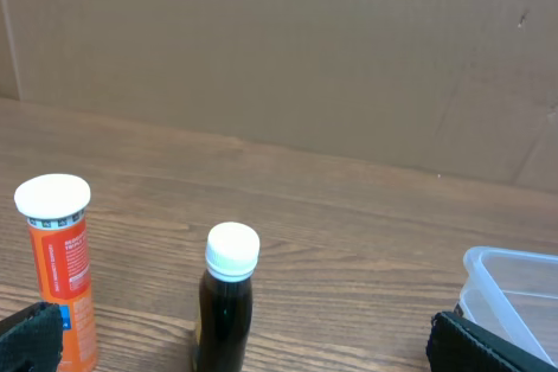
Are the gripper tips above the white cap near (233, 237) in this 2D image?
no
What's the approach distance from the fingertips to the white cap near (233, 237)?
110 mm
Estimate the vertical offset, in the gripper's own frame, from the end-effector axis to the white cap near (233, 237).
46 mm down
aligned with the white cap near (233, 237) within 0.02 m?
no
